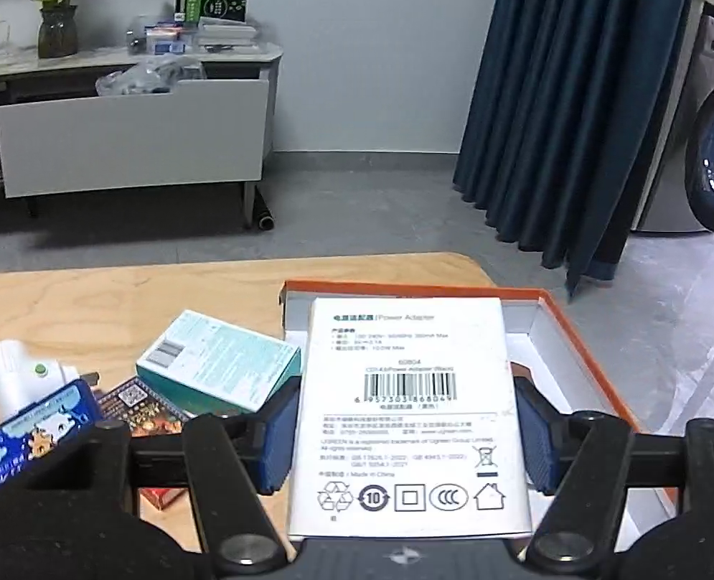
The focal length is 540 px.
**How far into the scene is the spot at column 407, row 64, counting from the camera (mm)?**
1340 mm

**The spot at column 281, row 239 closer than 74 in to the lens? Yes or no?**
yes

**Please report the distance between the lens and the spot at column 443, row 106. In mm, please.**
1443 mm

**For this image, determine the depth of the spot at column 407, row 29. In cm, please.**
127.8 cm

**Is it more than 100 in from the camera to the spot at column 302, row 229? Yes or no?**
no

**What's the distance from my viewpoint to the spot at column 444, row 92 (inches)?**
55.7 in

